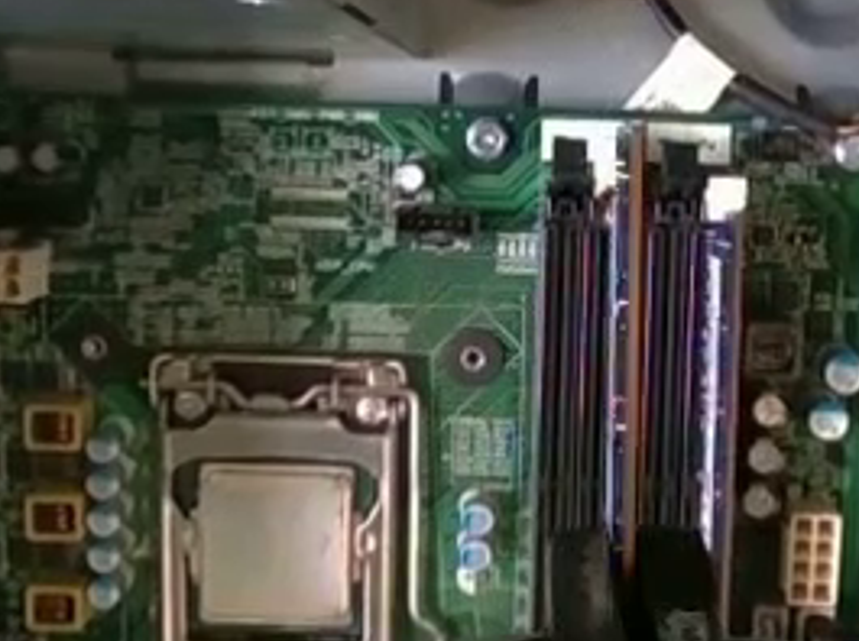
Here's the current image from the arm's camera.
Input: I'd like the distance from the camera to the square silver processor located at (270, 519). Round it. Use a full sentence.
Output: Seen from the camera, the square silver processor located at (270, 519) lies at a depth of 0.25 m.
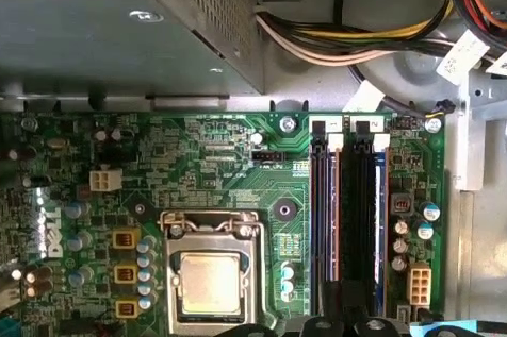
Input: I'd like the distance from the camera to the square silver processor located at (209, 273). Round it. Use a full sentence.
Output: Seen from the camera, the square silver processor located at (209, 273) lies at a depth of 0.21 m.
